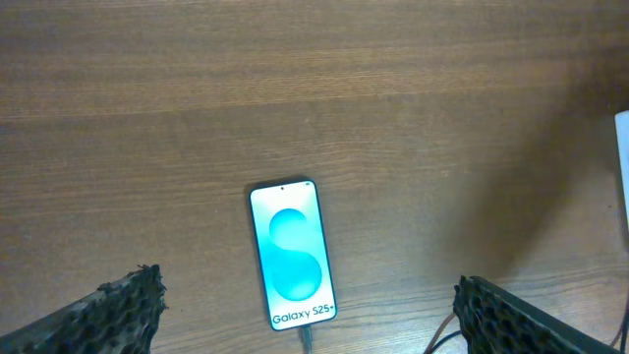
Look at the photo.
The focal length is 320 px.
Relative to the gripper, how far over to the left or right is the phone at column 285, row 203?
left by 1.3 inches
Would a 3.9 inches advance of the TCP along its approach vector fall short of the phone at column 285, row 203? (yes/no)
yes
